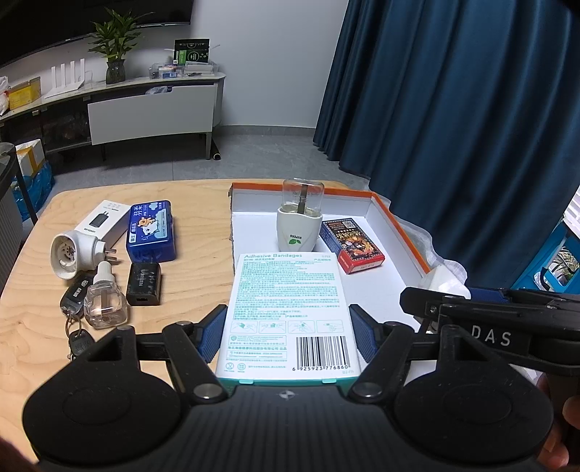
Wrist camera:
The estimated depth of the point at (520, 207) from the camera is 64.8 centimeters.
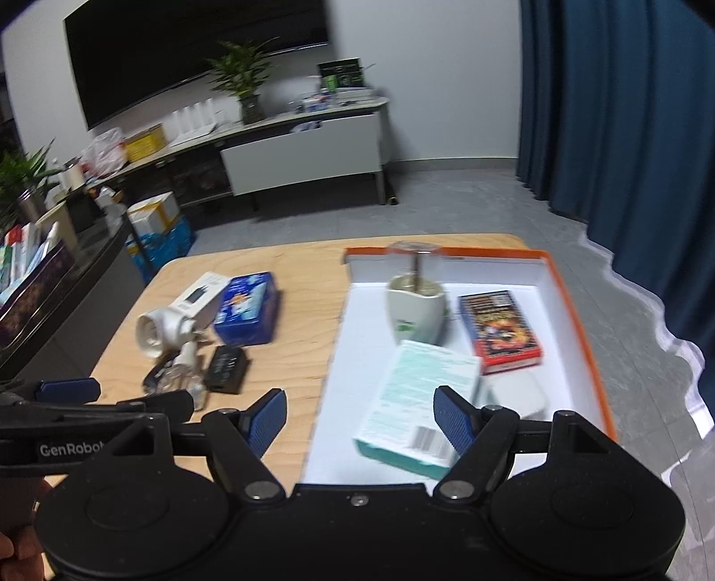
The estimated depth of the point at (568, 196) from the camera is 111.0 centimeters.
